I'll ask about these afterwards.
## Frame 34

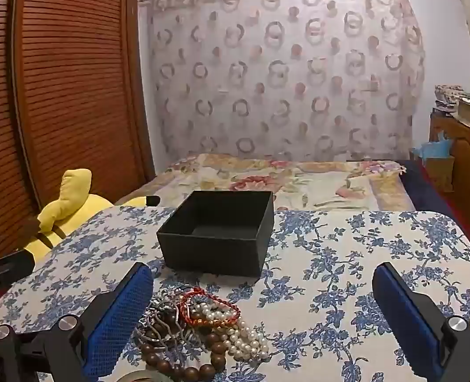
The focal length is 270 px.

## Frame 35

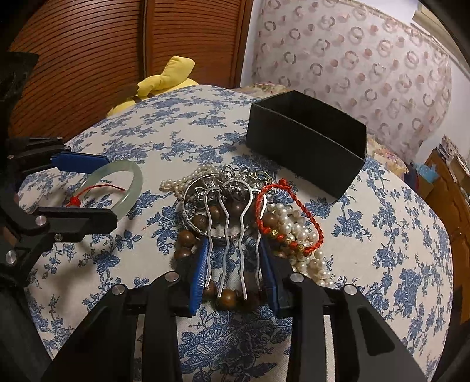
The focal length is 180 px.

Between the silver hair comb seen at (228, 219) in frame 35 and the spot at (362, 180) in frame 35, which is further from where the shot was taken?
Out of the spot at (362, 180) in frame 35 and the silver hair comb seen at (228, 219) in frame 35, the one further from the camera is the spot at (362, 180) in frame 35.
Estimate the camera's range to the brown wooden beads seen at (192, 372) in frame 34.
In camera coordinates, the brown wooden beads seen at (192, 372) in frame 34 has a depth of 193mm.
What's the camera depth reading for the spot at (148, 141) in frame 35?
The spot at (148, 141) in frame 35 appears at a camera distance of 207mm.
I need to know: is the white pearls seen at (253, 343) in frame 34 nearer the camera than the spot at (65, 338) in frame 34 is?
no
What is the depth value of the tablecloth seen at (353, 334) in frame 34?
Along the camera's viewing axis, the tablecloth seen at (353, 334) in frame 34 is 214mm out.
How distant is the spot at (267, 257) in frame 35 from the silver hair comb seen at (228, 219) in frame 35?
From the silver hair comb seen at (228, 219) in frame 35 to the spot at (267, 257) in frame 35 it is 47mm.
